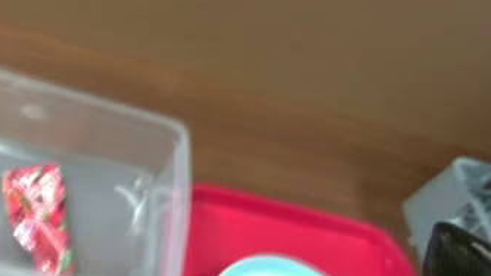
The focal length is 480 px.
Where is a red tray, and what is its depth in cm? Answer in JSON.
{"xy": [244, 225], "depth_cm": 53.8}
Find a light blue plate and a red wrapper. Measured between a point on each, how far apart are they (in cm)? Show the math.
Light blue plate: pixel (260, 266), depth: about 48.7 cm
Red wrapper: pixel (34, 185), depth: about 47.2 cm
Offset across the image: about 24.1 cm
Depth offset = 48.7 - 47.2 = 1.5 cm
Total distance = sqrt(offset across the image^2 + depth offset^2) = sqrt(24.1^2 + 1.5^2) = 24.1 cm
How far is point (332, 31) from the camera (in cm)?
66.5
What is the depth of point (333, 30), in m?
0.664
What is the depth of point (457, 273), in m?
0.083
